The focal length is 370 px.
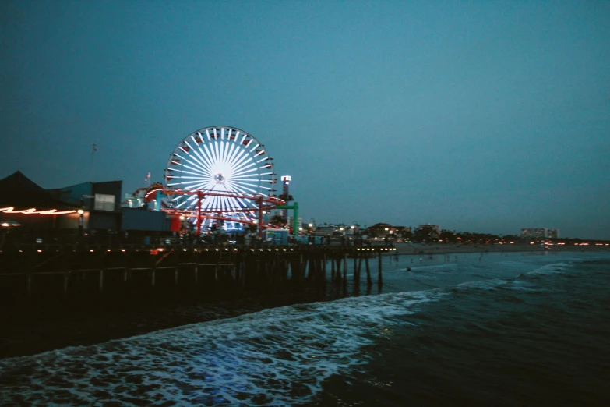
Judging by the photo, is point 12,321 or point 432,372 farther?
point 12,321

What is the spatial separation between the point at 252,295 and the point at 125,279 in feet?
26.7

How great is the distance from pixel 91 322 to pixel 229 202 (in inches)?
1155

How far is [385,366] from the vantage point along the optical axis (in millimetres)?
11578

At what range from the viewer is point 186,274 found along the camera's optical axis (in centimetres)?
3058

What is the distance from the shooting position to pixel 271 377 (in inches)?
413

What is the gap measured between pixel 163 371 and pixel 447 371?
27.7 ft

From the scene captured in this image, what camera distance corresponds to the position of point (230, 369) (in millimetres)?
10891

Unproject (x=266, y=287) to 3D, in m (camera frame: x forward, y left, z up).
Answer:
(28.53, 2.97, -6.52)

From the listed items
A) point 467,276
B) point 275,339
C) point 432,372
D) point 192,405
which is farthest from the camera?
point 467,276

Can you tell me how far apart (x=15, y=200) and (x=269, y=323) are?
19554mm

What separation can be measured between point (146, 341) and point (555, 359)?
46.9 ft

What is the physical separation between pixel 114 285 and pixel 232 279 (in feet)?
31.7

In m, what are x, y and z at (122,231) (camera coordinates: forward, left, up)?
(31.27, 15.55, -2.36)

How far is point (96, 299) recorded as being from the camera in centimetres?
2117

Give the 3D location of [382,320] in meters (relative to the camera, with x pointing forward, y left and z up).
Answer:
(18.06, -3.84, -5.78)

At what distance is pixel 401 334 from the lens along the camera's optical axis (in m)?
15.5

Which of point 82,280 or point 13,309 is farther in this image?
point 82,280

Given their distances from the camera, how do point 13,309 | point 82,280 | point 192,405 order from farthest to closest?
point 82,280
point 13,309
point 192,405

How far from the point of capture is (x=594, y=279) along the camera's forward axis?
3959cm

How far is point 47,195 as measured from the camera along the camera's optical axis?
2520 cm

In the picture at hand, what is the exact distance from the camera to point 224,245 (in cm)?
2744

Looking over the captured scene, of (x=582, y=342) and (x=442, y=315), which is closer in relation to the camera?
(x=582, y=342)
